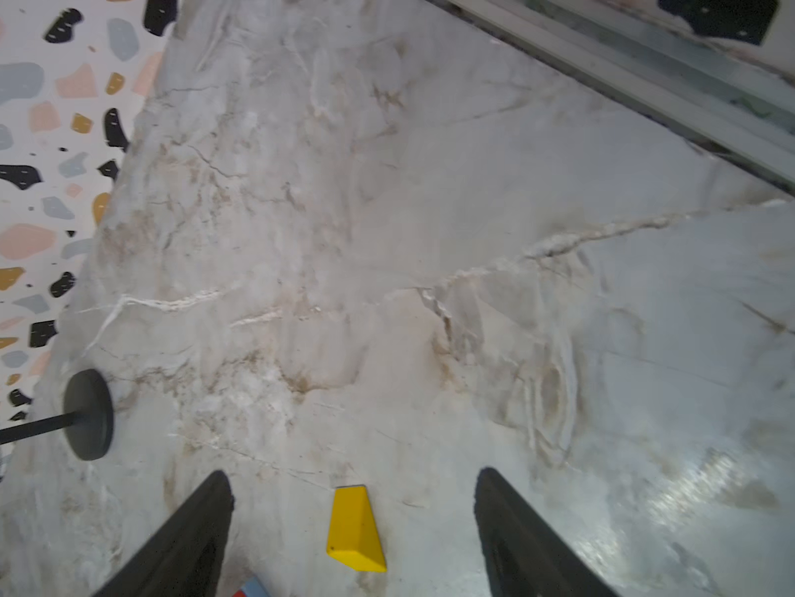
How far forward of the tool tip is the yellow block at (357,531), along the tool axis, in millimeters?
80
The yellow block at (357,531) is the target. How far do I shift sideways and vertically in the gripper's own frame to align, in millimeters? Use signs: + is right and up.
5, -158
